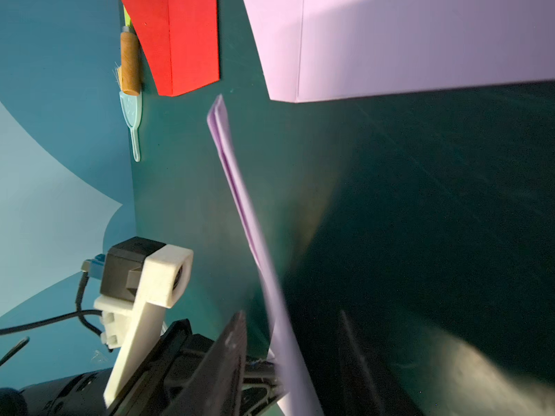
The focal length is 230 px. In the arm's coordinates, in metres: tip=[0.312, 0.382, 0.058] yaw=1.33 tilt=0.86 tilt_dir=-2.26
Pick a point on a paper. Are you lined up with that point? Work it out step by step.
Paper: at (335, 48)
Where the gripper would land if lowered vertically: (347, 288)
Offset right in the image ≈ -0.008 m
Offset up in the image ≈ 0.113 m
Image right, in the arm's axes = (cos(yaw), sin(yaw)) = (cos(1.33), sin(1.33)) = (0.238, 0.971)
Image up, in the arm's axes = (-sin(yaw), cos(yaw)) = (-0.971, 0.238)
Move = offset right × image right + offset up × image up = -0.008 × (0.238, 0.971) + 0.113 × (-0.971, 0.238) = (-0.112, 0.019) m
New position = tip + move = (0.312, 0.382) + (-0.112, 0.019) = (0.200, 0.401) m
Distance to move = √((-0.112)² + 0.019²) = 0.114 m
Lined up (within 0.02 m)? 0.114 ≥ 0.02, so no
